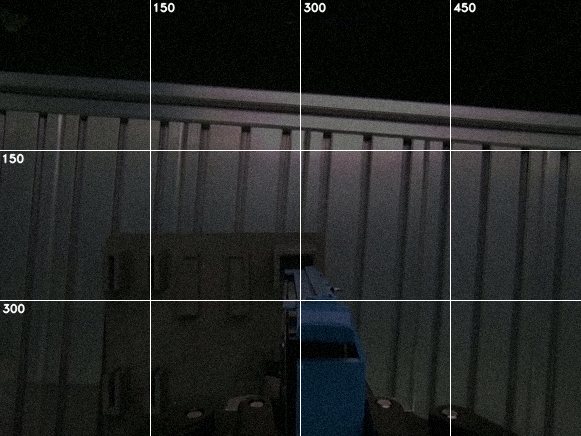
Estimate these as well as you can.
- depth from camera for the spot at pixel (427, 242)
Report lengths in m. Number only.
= 0.352
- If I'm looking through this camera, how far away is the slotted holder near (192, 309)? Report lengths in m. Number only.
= 0.330
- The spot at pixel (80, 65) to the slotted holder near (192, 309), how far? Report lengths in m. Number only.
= 1.220
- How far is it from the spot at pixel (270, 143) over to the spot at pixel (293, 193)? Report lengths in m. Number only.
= 0.053
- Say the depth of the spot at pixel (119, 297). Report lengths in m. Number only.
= 0.338
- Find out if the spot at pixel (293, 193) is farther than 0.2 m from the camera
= yes
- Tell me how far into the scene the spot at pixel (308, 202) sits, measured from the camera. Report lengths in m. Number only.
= 0.349
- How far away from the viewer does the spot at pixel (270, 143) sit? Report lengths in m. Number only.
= 0.350
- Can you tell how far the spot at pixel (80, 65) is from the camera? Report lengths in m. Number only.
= 1.191
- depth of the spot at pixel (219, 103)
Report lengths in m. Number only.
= 0.348
